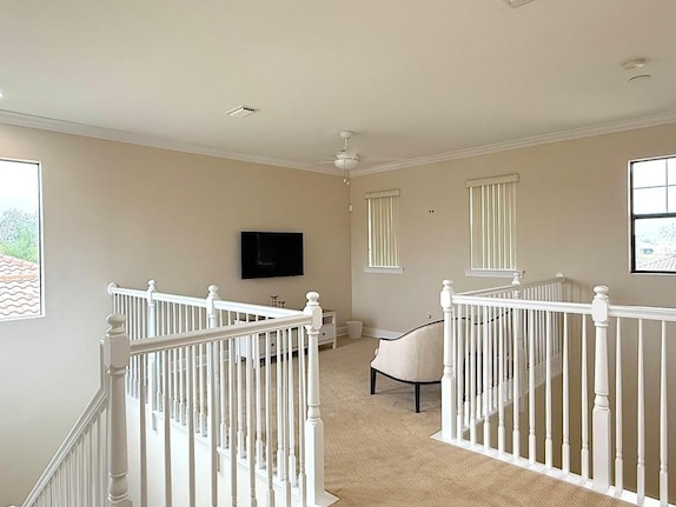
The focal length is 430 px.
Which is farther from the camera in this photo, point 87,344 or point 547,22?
point 87,344

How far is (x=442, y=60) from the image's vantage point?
2.91 meters

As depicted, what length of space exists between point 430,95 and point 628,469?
435cm

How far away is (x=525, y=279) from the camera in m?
5.38

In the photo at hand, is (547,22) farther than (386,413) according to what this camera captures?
No

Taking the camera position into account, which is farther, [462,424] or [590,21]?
[462,424]

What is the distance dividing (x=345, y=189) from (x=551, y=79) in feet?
13.5

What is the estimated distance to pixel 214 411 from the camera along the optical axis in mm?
2028

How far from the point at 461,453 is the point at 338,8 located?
9.68 feet

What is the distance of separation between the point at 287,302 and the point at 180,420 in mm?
2916

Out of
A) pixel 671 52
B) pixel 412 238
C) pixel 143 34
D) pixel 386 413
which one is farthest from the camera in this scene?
pixel 412 238

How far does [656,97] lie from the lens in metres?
3.79

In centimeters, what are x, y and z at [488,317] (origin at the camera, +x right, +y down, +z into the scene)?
(110, 47, 320)

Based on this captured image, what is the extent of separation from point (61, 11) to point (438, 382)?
3900mm

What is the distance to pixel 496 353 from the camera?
3.57 metres

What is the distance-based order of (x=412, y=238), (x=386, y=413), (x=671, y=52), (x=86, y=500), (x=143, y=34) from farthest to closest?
1. (x=412, y=238)
2. (x=386, y=413)
3. (x=671, y=52)
4. (x=143, y=34)
5. (x=86, y=500)

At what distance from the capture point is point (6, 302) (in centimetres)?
379

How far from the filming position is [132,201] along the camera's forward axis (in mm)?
4593

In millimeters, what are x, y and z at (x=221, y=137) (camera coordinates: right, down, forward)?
(-1309, -1314, 4771)

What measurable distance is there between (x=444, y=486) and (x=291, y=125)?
3409 millimetres

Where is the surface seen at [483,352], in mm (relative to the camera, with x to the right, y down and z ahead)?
(1117, 761, 3347)

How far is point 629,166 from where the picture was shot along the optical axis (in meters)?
4.60

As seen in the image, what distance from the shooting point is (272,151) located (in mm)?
5518
